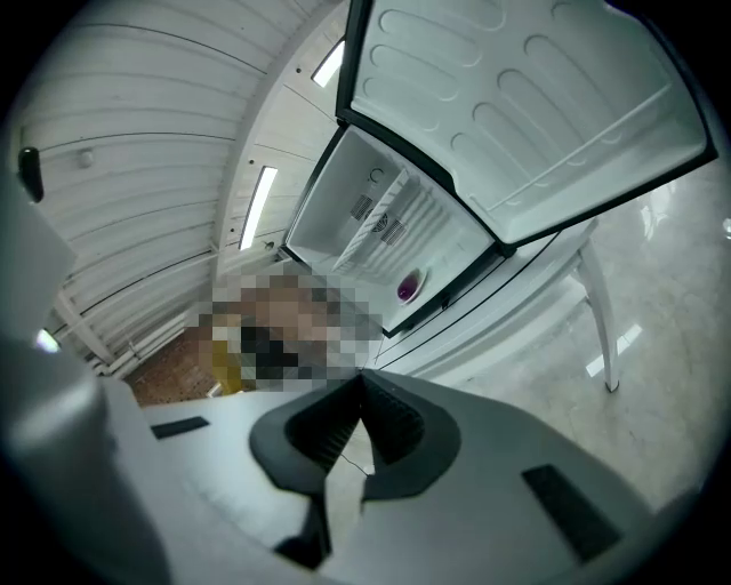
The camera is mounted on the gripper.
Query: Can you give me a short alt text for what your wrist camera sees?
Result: A gripper's view of a small open fridge on a white table in a white-walled room.
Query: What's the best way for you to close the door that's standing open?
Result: Push it gently until it shuts
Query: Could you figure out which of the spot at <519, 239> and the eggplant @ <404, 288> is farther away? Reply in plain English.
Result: Seen from the camera, of the spot at <519, 239> and the eggplant @ <404, 288> the further one is the eggplant @ <404, 288>.
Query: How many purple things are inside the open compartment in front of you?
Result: Just one
